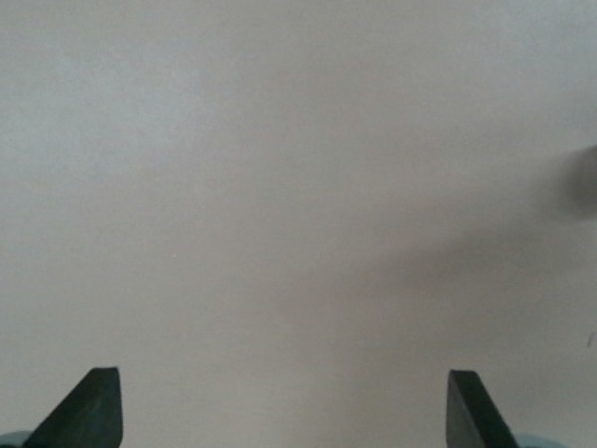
Compute the depth of pixel (x=310, y=341) in camera coordinates. A rough figure will do. Tell me briefly. -> Close to 65 centimeters.
camera to pixel (x=36, y=273) distance pls
A rough figure will do. Tell me briefly. -> Roughly 64 centimeters from the viewpoint.
Depth of pixel (x=213, y=129) from the viewer? A rough figure will do. Tell me briefly. -> Its depth is about 61 centimeters.
If you stretched a string from pixel (x=213, y=129) straight to pixel (x=310, y=341), how long would it be? A rough figure will do. Tell me briefly. -> roughly 27 centimeters
